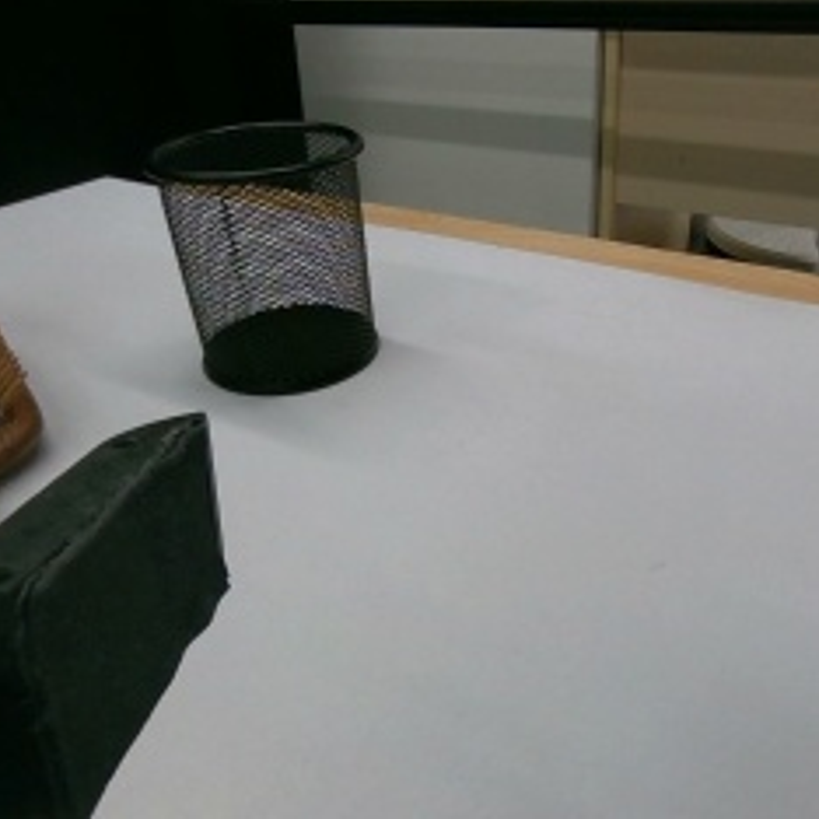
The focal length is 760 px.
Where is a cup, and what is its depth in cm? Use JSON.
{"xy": [257, 180], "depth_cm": 28.2}
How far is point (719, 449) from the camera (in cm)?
28.6
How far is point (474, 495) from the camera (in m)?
0.268
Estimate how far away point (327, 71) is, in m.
1.722
